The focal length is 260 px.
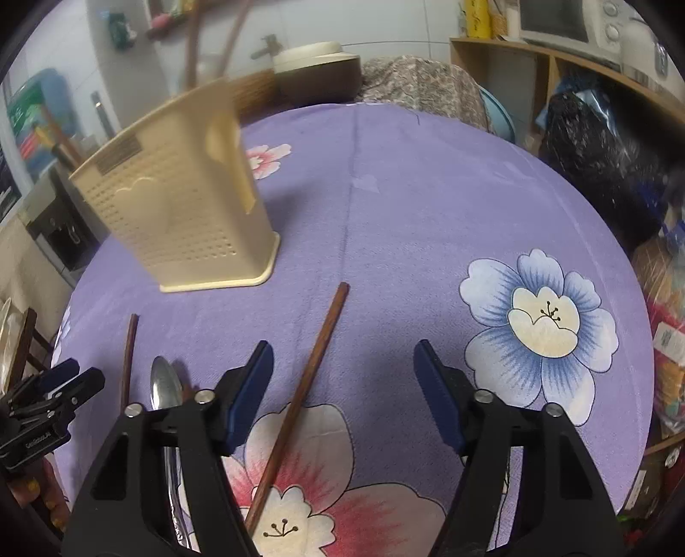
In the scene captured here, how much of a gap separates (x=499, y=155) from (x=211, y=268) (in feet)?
1.198

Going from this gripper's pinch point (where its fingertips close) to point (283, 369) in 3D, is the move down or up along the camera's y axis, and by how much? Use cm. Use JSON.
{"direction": "down", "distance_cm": 2.3}

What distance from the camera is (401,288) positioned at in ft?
0.603

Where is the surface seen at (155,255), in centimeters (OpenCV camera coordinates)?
(-16.4, -1.8, 18.7)

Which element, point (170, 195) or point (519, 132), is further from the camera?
point (519, 132)

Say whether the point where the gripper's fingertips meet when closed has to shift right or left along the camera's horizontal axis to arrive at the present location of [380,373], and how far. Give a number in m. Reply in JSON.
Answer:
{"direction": "right", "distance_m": 0.021}

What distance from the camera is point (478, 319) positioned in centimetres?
15.7

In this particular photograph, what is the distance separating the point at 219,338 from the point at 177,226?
0.292ft

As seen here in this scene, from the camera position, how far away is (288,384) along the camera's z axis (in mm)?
151

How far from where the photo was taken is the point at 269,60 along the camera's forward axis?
31.17 inches

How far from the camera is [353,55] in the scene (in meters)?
0.502

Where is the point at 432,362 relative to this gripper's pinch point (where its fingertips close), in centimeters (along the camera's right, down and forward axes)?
(3.4, -0.3, -3.4)

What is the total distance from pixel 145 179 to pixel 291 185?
194mm

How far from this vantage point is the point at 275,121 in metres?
0.454

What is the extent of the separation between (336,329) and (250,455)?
0.100 metres

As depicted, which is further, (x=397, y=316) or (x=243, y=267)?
(x=243, y=267)

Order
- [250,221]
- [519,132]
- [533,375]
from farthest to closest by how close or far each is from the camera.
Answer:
[519,132] → [250,221] → [533,375]

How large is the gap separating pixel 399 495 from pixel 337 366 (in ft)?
0.287

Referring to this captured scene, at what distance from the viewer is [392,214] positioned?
23.6cm

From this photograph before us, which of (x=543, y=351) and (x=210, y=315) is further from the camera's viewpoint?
(x=210, y=315)

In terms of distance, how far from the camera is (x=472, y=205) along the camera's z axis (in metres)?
0.228

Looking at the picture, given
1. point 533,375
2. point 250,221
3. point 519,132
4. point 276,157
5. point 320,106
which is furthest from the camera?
point 519,132

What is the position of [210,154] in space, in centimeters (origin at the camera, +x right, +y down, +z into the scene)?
(-7.7, -7.1, 12.7)

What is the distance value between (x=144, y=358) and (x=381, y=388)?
0.202 m

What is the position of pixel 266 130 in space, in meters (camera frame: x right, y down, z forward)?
(-0.152, -0.288, 0.447)

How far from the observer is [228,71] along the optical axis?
0.796 meters

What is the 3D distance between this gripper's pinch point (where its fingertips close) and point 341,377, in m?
0.032
